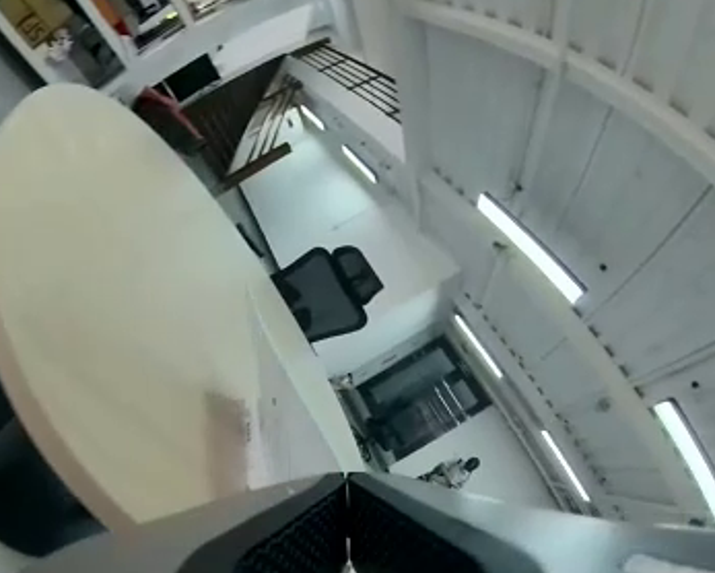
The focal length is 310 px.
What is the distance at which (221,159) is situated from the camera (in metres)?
4.82

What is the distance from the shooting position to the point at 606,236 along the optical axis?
6.563 feet

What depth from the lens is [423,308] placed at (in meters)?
4.79

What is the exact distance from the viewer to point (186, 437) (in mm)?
200

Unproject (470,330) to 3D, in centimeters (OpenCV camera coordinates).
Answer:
(174.5, 65.5, 463.2)

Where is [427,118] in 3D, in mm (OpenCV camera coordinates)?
(801, -1914, 3367)

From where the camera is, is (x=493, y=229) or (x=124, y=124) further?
(x=493, y=229)

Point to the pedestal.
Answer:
(9, 464)

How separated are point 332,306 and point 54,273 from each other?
4.642ft

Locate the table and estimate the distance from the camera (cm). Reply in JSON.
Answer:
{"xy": [101, 318], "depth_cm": 18.8}

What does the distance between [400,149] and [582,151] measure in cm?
286.2

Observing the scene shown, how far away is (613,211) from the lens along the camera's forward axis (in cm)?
185.2

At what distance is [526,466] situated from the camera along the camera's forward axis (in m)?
4.15

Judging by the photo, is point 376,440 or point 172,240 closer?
point 172,240

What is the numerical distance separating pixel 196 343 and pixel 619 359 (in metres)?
3.35

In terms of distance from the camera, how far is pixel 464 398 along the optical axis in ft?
15.37

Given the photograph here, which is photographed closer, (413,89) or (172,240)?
(172,240)

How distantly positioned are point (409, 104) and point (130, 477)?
12.255 ft

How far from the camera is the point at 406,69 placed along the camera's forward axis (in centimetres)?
283.5
